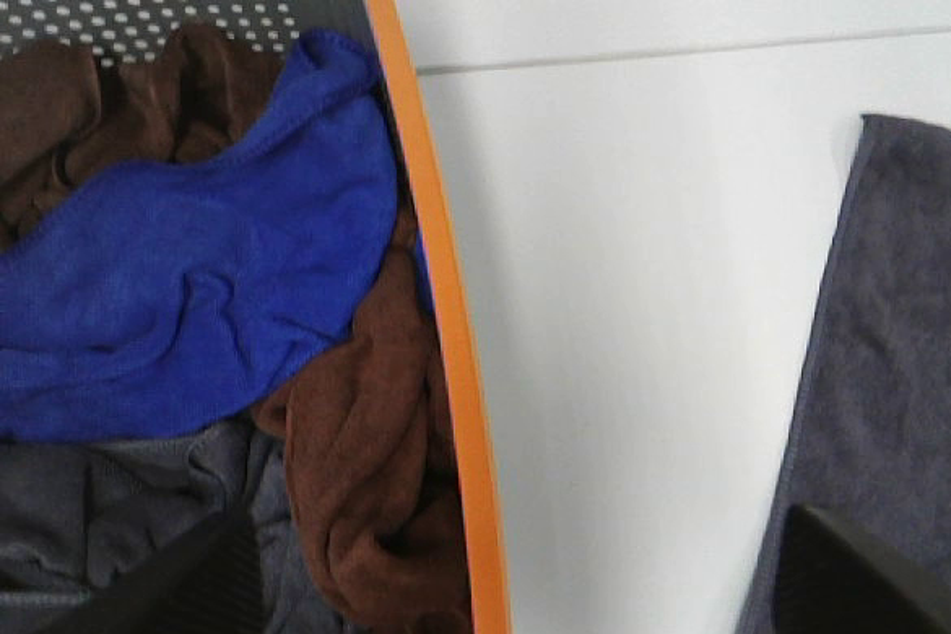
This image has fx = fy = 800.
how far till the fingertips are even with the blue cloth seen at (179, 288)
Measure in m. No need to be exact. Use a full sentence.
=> The along-axis distance from the fingertips to the blue cloth seen at (179, 288) works out to 0.26 metres.
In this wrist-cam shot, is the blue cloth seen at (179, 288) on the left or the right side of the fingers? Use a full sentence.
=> In the photo, the blue cloth seen at (179, 288) is found to the left of the gripper.
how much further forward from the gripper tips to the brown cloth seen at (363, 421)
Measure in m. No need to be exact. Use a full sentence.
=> To be level with the brown cloth seen at (363, 421), the gripper must still advance 0.22 metres.
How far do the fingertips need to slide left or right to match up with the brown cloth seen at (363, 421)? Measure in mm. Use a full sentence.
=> For the fingers to line up with the brown cloth seen at (363, 421), the hand should shift 64 millimetres left.
